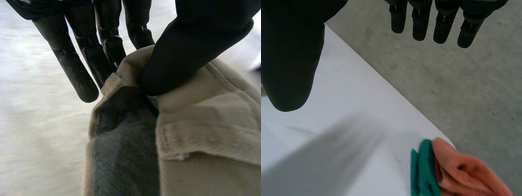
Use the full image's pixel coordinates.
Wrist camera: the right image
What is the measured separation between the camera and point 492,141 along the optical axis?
26.66 inches

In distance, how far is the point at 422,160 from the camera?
0.38m

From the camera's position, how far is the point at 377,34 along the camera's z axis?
69.6 cm

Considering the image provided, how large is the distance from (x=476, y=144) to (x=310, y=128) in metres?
0.69

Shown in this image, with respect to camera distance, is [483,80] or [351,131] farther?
[483,80]

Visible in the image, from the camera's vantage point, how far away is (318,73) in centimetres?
40.5

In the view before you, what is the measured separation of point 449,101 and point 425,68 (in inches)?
6.87

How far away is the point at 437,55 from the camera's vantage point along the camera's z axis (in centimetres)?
65.1

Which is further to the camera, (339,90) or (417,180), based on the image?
(339,90)

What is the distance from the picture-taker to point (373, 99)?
50.1cm

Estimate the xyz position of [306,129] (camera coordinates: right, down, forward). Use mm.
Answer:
(-140, 54, 267)

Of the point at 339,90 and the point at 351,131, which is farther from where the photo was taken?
the point at 339,90

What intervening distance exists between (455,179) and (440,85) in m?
0.45

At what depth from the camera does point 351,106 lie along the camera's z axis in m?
0.40

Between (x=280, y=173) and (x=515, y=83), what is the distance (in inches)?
29.40

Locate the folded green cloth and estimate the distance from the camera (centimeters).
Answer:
(422, 175), 32.3 centimeters

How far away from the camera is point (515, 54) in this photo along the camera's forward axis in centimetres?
57.8

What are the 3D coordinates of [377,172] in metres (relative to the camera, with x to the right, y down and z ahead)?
(-0.023, 0.143, 0.301)
